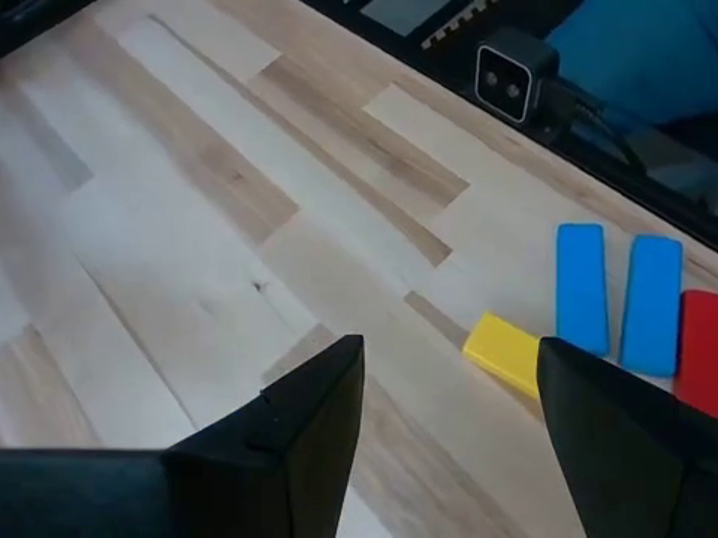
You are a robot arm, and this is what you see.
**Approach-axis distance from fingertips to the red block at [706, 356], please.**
0.110 m

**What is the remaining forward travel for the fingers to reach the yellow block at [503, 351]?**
0.124 m

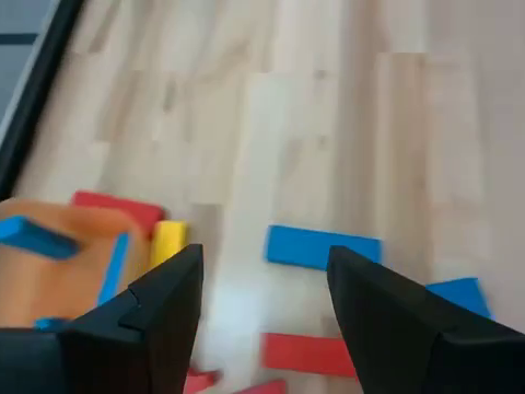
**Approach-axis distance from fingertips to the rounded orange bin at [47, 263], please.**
0.196 m

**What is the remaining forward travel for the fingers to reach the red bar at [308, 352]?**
0.110 m

